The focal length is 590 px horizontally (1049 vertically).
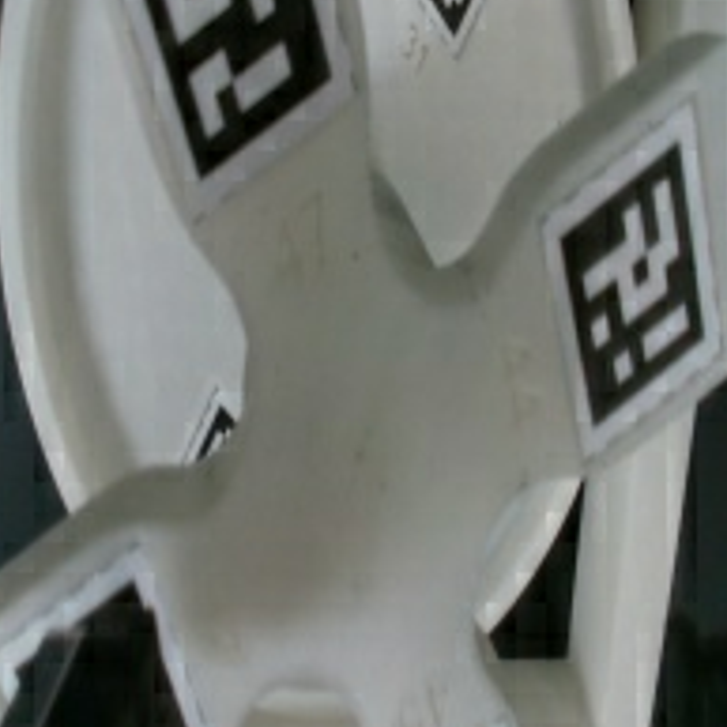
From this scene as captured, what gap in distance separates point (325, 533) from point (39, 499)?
16.2cm

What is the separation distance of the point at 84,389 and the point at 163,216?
4.2 cm

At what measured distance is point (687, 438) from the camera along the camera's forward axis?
0.201 m

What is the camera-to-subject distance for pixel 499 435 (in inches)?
3.70

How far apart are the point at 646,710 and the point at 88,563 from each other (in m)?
0.205

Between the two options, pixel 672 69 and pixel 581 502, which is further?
pixel 581 502

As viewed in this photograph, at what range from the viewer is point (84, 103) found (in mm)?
187

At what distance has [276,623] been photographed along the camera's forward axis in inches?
3.73

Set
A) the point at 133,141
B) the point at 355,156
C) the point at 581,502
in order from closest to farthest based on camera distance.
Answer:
the point at 355,156 → the point at 133,141 → the point at 581,502

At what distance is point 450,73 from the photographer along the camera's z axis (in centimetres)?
19.7

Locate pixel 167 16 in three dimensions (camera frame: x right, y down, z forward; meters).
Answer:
(-0.025, -0.025, 0.076)

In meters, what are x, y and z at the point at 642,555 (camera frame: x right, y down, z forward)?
(0.097, 0.038, 0.208)

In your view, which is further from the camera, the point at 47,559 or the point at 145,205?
the point at 145,205

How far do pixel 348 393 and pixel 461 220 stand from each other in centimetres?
12.7

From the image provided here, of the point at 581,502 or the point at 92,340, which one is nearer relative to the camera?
the point at 92,340

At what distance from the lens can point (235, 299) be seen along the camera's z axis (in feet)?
0.275

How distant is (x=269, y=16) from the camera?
7.7 centimetres

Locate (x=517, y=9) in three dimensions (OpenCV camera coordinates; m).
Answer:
(0.051, -0.065, 0.195)

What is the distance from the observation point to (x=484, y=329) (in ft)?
0.296

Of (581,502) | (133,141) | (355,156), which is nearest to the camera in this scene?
(355,156)

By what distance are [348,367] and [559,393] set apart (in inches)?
1.34

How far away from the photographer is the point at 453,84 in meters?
0.198
